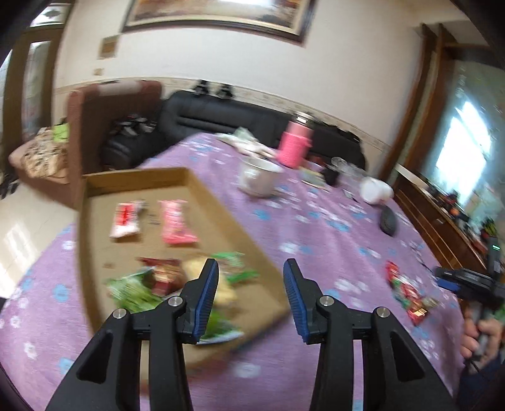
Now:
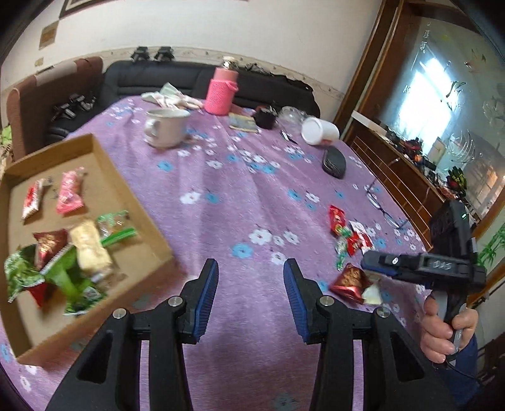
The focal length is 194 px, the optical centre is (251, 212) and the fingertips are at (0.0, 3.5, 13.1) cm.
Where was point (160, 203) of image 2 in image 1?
[268, 250]
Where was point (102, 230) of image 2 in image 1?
[220, 267]
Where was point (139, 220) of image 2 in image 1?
[258, 264]
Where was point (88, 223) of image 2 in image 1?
[205, 258]
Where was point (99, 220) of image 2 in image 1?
[215, 258]
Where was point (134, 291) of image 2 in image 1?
[259, 328]
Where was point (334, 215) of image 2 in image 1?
[390, 268]
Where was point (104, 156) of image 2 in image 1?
[208, 195]
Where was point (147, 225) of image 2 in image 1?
[267, 270]
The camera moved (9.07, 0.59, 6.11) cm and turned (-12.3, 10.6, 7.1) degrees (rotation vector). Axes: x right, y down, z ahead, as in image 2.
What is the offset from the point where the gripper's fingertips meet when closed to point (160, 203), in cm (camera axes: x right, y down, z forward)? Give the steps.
Match in image 1: (268, 250)
Lens distortion: too large to triangulate
Depth ≈ 23.7 cm
Right of the camera ≈ -11.9 cm
Down from the camera ≈ -1.2 cm
From the fingertips = (right, down, depth) - fingertips = (-11.9, -1.2, 23.7) - (0.0, 3.5, 13.1) = (-11.9, -4.7, 10.6) cm
Would closing now pinch that exact spot? no
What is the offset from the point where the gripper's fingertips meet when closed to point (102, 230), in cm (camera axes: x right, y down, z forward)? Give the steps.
Match in image 1: (220, 267)
Lens distortion: too large to triangulate
Depth ≈ 16.8 cm
Right of the camera ≈ -16.5 cm
Down from the camera ≈ 2.0 cm
From the fingertips = (right, down, depth) - fingertips = (-16.5, 2.0, 16.8) - (0.0, 3.5, 13.1) = (-16.5, -1.5, 3.7) cm
Would closing now pinch that exact spot? no
